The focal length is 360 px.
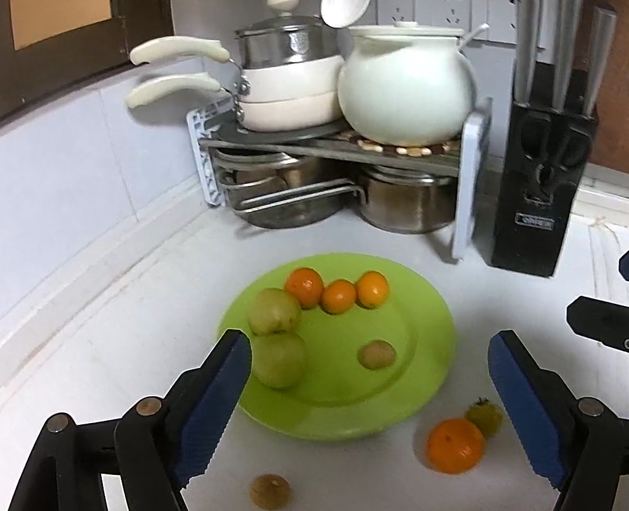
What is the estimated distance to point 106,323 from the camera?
0.385m

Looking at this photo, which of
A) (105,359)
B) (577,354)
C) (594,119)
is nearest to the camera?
(594,119)

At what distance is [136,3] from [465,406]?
2.195 ft

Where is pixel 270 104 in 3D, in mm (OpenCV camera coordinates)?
(-59, -185, 415)

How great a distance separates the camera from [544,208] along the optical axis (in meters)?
0.318

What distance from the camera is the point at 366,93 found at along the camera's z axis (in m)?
0.325

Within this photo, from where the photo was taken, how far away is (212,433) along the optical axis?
0.278 feet

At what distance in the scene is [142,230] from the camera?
47.6 centimetres

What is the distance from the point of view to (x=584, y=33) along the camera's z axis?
11.24 inches

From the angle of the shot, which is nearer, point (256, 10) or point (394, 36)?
point (394, 36)

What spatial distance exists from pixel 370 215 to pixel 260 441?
317mm

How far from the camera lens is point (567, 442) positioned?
0.056 meters

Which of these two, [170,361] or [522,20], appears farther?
[170,361]

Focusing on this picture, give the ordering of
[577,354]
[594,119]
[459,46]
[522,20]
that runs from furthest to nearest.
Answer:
[459,46]
[577,354]
[594,119]
[522,20]

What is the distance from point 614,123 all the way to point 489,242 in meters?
0.250

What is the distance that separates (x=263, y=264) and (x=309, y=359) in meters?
0.164

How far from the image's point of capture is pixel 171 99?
1.524 feet

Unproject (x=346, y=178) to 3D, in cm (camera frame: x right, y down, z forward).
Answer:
(4.1, -10.1, 46.3)

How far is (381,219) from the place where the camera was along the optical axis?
1.504 feet

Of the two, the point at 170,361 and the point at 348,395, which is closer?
the point at 348,395

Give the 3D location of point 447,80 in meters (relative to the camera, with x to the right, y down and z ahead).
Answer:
(0.123, -0.169, 0.297)

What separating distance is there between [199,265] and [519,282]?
39.7cm

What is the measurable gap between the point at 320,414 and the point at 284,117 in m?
0.337
